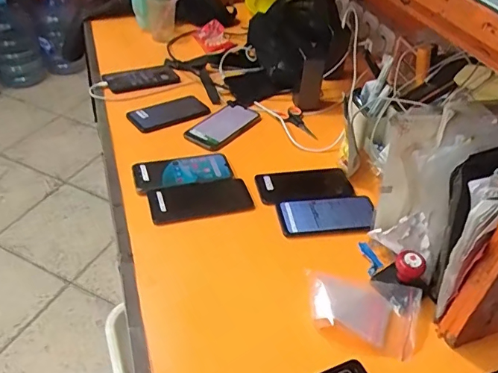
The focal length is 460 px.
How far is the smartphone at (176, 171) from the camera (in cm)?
81.1
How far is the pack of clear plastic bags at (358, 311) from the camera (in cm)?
61.7
